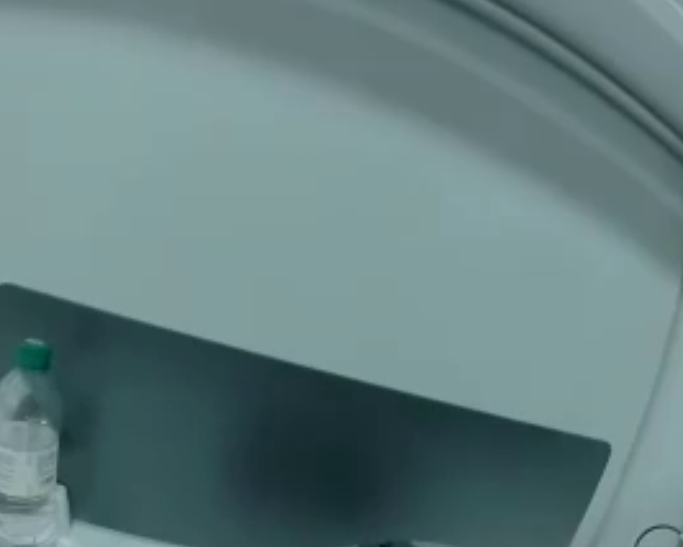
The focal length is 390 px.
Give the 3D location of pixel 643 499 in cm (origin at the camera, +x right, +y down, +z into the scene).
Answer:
(75.1, 53.9, 68.0)

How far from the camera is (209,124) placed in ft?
2.169

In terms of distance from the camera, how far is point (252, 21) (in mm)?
681

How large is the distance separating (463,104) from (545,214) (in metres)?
0.279

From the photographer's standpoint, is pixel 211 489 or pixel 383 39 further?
pixel 383 39

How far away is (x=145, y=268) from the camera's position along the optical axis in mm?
635

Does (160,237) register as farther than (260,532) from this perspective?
Yes

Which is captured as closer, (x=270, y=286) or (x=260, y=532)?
(x=260, y=532)

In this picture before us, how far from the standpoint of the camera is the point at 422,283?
70.2 cm

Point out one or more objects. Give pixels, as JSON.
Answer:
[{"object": "water bottle", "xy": [24, 455]}]

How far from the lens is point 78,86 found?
630 millimetres

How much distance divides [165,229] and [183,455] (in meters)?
0.397

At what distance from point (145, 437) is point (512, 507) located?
0.466 metres

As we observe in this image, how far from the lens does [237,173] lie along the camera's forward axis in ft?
2.180

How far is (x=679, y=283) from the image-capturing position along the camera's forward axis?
2.664ft

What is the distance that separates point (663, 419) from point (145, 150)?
1266 millimetres

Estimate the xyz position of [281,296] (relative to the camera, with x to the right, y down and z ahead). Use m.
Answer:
(-0.103, 0.038, 0.665)

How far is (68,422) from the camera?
356 mm
